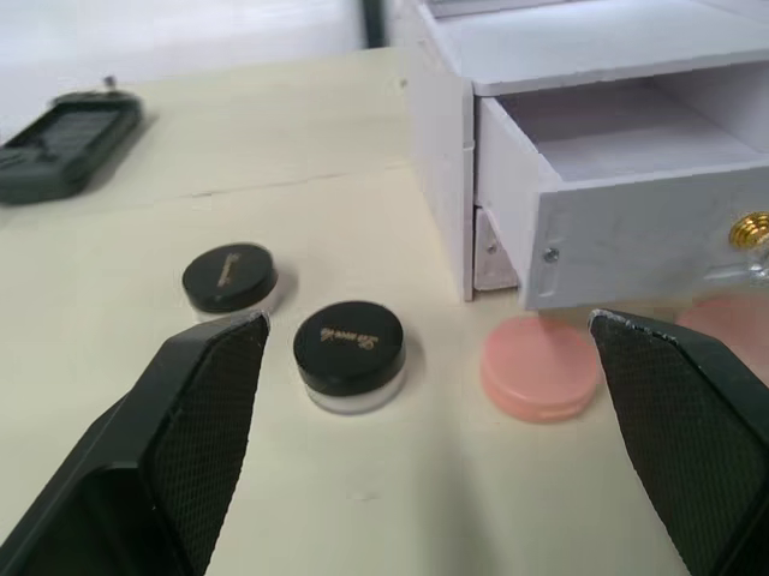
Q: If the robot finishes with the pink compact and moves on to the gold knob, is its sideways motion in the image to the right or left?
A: right
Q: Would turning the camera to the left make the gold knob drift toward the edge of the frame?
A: yes
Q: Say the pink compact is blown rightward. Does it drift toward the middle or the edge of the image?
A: the edge
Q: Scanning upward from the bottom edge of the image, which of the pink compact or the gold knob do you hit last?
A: the gold knob
